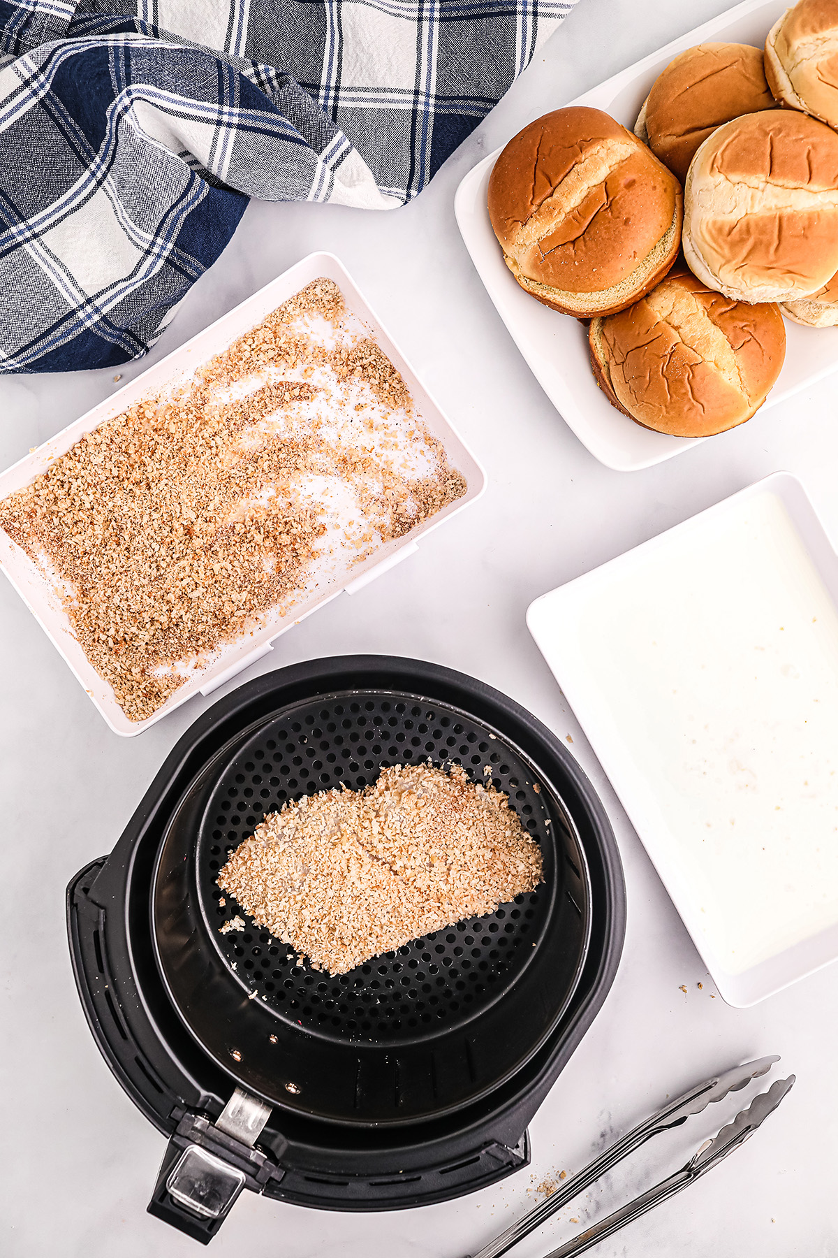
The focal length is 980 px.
Find the depth of the surface at <458, 1052>. Tell me briefly.
The surface at <458, 1052> sits 48.1cm from the camera.
90cm — is the air fryer latch closer than that to the camera? Yes or no?
yes
Need depth of the golden brown bun at <584, 212> from the camera. Answer in a sentence.
From the viewpoint of this photo, the golden brown bun at <584, 212> is 44.3cm away.
What is the distance between the camera and the perforated basket insert? Answer in a sentence.
The distance from the camera to the perforated basket insert is 49.9cm.
Work out how far the stainless steel tong tip at <711, 1092> is from the camera's viewpoint. Answer in a sentence.
Relative to the camera, the stainless steel tong tip at <711, 1092> sits at a depth of 50.3cm.
Please give distance of the perforated basket insert at <420, 964> from the golden brown bun at <584, 212>. Answer in a sentence.
The straight-line distance between the perforated basket insert at <420, 964> and the golden brown bun at <584, 212> is 37.0cm.
Depth of the surface at <277, 753> from the viewer? Answer in a sentence.
In this image, the depth of the surface at <277, 753> is roughly 49.4cm.
